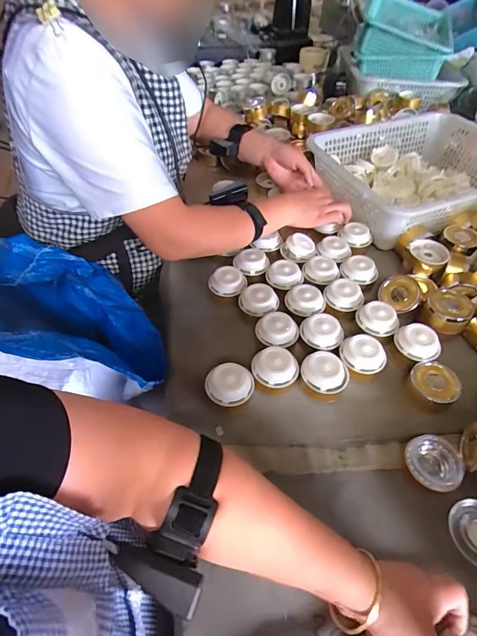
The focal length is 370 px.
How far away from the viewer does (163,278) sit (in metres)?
0.686

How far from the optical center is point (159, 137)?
2.021ft

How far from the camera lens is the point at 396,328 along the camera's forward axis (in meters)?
0.588

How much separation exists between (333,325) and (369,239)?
0.274 m

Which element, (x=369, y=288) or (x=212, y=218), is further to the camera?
(x=369, y=288)

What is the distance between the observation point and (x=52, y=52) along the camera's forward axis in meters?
0.464

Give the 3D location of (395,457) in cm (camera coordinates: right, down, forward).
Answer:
(20.8, 18.4, 48.7)

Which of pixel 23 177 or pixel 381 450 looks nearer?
pixel 381 450

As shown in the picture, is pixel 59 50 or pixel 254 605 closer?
pixel 254 605

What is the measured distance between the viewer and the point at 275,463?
480mm

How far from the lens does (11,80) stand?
478mm

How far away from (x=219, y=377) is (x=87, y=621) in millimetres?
317

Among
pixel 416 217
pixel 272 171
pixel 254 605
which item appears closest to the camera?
pixel 254 605

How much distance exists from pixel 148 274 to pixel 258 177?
389mm

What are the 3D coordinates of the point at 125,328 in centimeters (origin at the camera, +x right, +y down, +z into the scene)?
(-20.0, 1.9, 64.8)

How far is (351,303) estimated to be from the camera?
62.0cm

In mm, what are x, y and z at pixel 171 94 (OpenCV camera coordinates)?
(-118, -392, 645)

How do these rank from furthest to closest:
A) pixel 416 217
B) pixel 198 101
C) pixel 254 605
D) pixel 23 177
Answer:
pixel 198 101, pixel 416 217, pixel 23 177, pixel 254 605

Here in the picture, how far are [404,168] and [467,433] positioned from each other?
64.3cm

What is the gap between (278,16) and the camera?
179.4 centimetres

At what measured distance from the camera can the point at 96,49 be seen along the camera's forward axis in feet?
1.548

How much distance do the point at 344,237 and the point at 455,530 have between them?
528 millimetres

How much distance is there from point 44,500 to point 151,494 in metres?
0.089
